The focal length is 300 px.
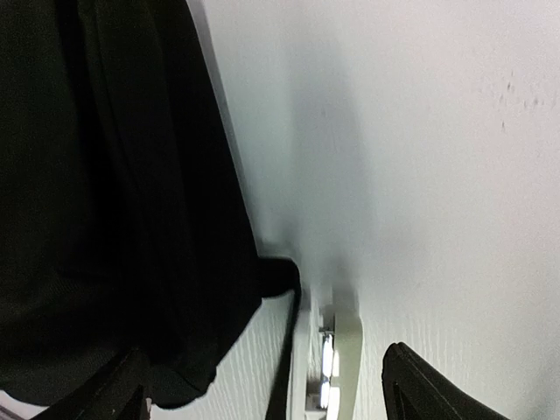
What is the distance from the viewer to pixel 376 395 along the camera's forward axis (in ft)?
0.564

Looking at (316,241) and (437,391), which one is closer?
(437,391)

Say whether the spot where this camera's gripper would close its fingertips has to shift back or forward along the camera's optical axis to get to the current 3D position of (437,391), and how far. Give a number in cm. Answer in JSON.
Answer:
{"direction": "back", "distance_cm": 3.0}

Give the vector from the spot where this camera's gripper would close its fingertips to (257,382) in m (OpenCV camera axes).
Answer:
(-0.014, 0.069, 0.094)

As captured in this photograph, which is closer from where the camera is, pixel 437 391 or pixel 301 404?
pixel 437 391

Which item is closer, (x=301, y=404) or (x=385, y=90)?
(x=301, y=404)

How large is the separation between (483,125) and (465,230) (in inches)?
2.95

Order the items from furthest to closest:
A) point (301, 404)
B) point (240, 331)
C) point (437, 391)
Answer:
point (240, 331) > point (301, 404) > point (437, 391)

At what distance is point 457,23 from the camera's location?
0.175 m

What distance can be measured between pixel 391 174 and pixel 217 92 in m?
0.134

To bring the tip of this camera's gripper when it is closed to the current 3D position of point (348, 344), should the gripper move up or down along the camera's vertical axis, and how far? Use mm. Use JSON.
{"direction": "down", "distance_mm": 24}

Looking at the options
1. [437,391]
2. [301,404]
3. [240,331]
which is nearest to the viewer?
[437,391]

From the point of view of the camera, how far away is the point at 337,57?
19.1 centimetres

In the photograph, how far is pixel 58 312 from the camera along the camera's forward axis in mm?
130

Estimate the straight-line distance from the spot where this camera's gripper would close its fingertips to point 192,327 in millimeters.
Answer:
82

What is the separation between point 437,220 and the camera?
17.3cm

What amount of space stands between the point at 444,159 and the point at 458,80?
6.2 cm

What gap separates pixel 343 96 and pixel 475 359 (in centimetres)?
20.5

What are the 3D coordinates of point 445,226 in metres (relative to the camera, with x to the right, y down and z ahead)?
(0.110, 0.010, 0.172)

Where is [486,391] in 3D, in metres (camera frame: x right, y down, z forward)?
(0.157, 0.134, 0.156)

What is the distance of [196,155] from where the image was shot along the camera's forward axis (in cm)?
16.7

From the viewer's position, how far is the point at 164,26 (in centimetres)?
16.1

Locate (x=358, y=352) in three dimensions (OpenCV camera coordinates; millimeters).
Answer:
(48, 80, 153)

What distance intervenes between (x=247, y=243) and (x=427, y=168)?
0.125 meters

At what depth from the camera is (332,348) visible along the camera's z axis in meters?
0.157

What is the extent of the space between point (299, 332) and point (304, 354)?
2.1 centimetres

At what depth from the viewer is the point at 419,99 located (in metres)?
0.179
